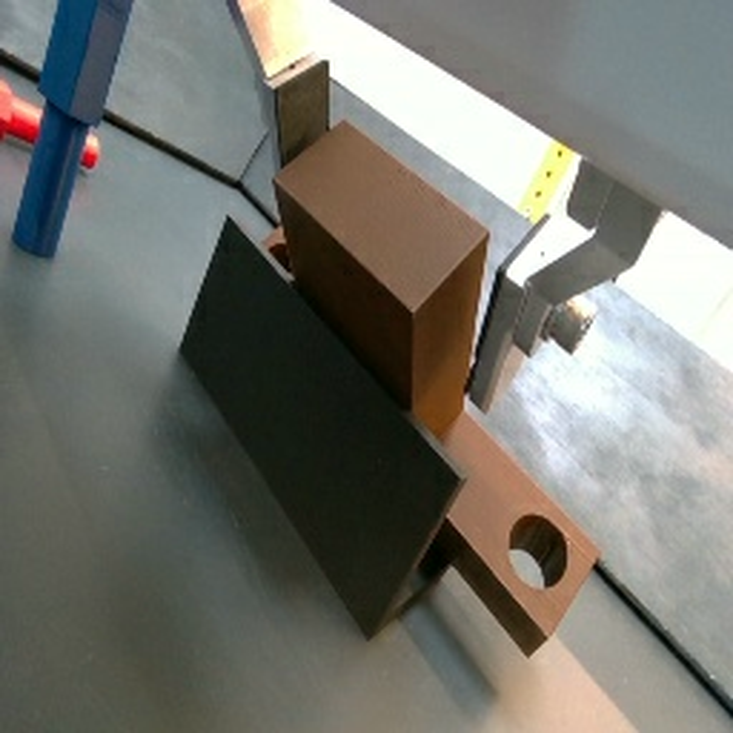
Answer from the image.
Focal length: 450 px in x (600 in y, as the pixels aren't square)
Pixel (548,657) appears at a camera distance of 19.1 centimetres.
The range from the camera to the fixture at (316,453) is 15.0 centimetres.
From the fixture at (316,453) to pixel (505,425) it is 24.6 centimetres.
Looking through the camera, pixel (505,425) is about 35.8 centimetres away.
Of pixel (279,70) and pixel (659,256), the one with the larger depth is pixel (659,256).
